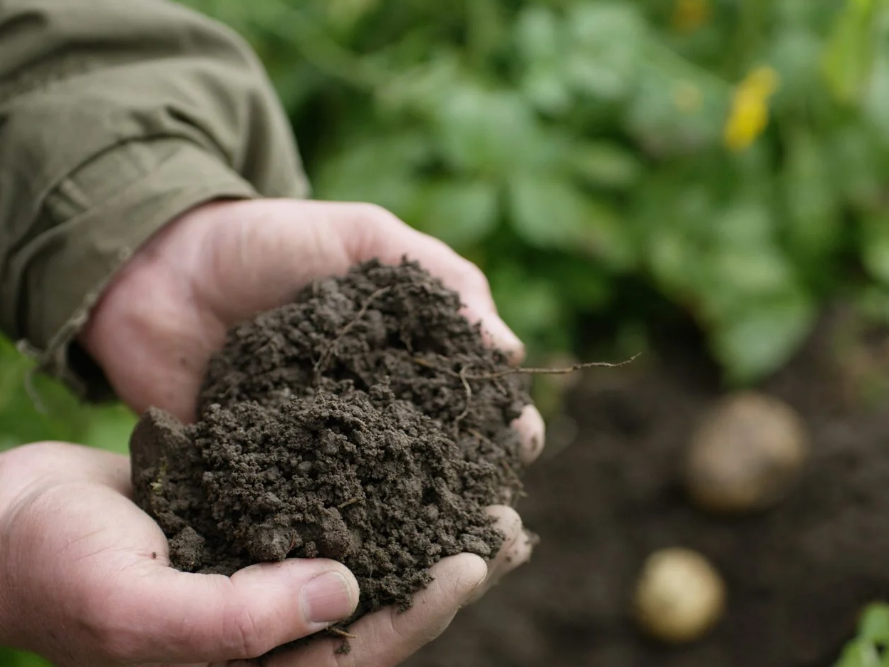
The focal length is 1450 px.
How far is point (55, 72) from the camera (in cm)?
55.8
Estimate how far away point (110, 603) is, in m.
0.413
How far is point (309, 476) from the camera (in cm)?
45.5
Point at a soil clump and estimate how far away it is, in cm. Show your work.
Location: (341, 437)
Edge pixels: (137, 502), (520, 378)
Size in the image = √((520 − 137)² + (502 − 378)²) = 403 px
Real size ≈ 13.0 cm
Depth = focal length × real size ÷ size in the image = 1450 × 13.0 ÷ 403 = 46.8 cm
